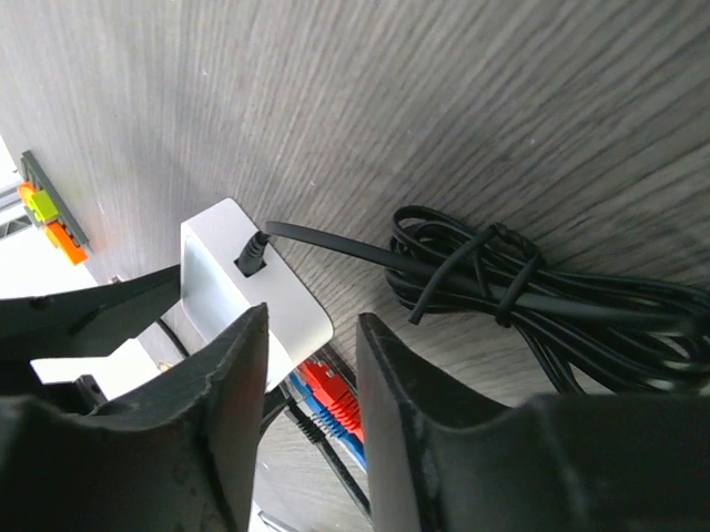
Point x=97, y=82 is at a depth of 0.23 metres.
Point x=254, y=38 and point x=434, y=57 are 0.06 metres apart.
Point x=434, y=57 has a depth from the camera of 0.09 metres.
